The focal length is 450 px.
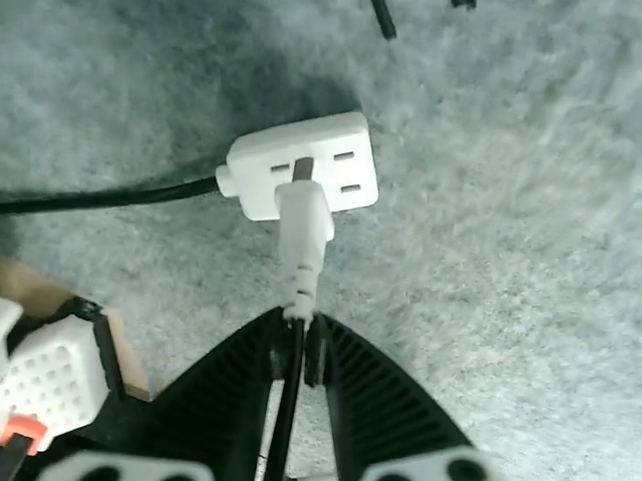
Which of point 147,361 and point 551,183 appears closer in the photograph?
point 551,183

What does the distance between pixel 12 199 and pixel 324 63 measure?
0.427 ft

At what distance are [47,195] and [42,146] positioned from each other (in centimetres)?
2.0

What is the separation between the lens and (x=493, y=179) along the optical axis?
0.567 ft

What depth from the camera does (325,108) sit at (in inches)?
6.23

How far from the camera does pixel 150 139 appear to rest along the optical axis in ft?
0.536

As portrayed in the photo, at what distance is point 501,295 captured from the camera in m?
0.203

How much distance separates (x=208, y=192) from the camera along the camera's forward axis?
17.4 centimetres

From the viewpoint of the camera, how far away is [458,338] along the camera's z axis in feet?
0.708

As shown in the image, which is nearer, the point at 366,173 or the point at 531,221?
the point at 366,173

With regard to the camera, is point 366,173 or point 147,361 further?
point 147,361

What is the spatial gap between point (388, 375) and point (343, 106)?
0.097 meters

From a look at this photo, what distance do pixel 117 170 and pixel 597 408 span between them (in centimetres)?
26.5

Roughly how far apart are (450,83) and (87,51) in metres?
0.120

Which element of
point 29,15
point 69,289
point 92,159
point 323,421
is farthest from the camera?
point 323,421

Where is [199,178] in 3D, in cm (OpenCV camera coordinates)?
(-5.0, -2.4, 17.2)

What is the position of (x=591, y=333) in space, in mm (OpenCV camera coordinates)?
(123, 44, 216)

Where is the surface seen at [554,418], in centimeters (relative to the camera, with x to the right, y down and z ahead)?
(12.2, 9.8, 25.0)

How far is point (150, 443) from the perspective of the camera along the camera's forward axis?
0.260ft

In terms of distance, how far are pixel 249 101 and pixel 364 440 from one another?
11.7cm

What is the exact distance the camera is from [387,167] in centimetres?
17.0

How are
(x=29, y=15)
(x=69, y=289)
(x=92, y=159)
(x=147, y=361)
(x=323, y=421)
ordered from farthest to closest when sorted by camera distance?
(x=323, y=421) → (x=147, y=361) → (x=69, y=289) → (x=92, y=159) → (x=29, y=15)

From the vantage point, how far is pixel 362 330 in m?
0.212
